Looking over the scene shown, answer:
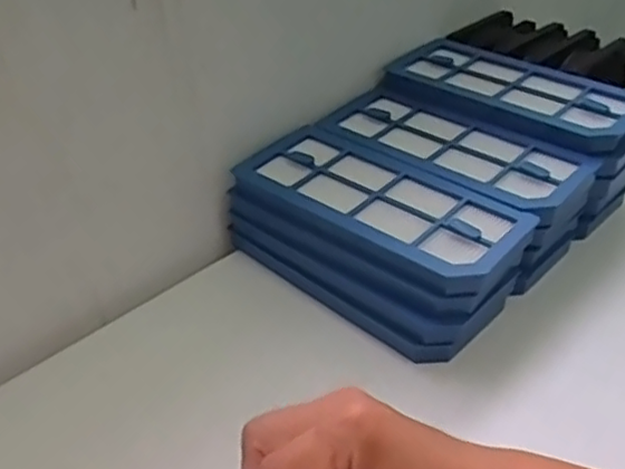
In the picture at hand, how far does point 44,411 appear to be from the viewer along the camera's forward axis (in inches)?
24.43

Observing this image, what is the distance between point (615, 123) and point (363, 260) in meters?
0.23

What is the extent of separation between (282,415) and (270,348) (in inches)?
14.59

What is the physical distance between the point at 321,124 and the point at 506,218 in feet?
0.58

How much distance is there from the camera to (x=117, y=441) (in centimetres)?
63.3

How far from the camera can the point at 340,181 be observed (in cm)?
50.2

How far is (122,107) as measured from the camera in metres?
0.44

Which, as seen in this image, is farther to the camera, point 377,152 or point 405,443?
point 377,152

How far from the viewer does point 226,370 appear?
0.66 meters

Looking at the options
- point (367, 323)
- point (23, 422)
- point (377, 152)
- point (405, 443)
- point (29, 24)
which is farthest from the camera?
point (23, 422)

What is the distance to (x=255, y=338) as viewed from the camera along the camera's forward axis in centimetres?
66.2

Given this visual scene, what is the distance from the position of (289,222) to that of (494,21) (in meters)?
0.36

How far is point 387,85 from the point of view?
605mm

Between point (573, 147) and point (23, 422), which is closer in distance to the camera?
point (573, 147)

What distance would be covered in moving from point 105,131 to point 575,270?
17.86 inches

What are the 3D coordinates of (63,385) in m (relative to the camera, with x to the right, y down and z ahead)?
(-0.222, 0.135, 0.628)

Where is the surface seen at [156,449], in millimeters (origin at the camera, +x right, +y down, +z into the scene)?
(-142, 196, 638)

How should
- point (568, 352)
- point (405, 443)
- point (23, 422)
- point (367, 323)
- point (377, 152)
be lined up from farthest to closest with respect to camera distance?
1. point (568, 352)
2. point (23, 422)
3. point (377, 152)
4. point (367, 323)
5. point (405, 443)

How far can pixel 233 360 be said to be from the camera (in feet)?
2.17

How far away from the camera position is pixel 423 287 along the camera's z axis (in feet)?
1.41

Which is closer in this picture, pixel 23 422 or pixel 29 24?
pixel 29 24

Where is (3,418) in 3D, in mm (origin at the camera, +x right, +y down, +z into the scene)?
(-265, 158, 609)

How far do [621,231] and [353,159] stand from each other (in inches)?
10.80
